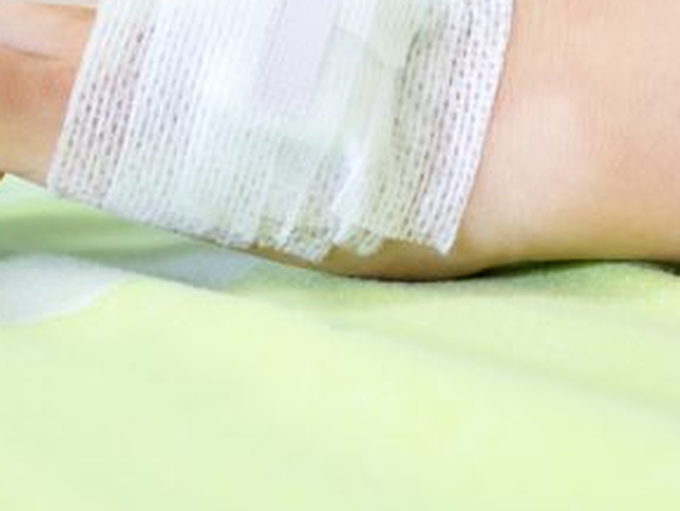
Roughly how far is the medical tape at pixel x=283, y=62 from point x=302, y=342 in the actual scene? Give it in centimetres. Around 4.3 centimetres.
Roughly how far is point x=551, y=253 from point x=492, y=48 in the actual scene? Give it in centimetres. Around 2.7 centimetres.
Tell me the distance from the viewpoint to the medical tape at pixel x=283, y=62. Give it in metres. 0.320 metres.
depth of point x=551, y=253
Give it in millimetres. 331 millimetres from the camera.
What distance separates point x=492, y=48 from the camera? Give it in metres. Roughly 0.330 metres.
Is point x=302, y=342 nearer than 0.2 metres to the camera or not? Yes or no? No.
